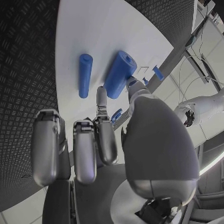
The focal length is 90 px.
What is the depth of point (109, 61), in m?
0.12
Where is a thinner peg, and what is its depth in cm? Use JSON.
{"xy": [85, 74], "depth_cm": 8.8}
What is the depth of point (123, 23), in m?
0.09
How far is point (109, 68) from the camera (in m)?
0.14
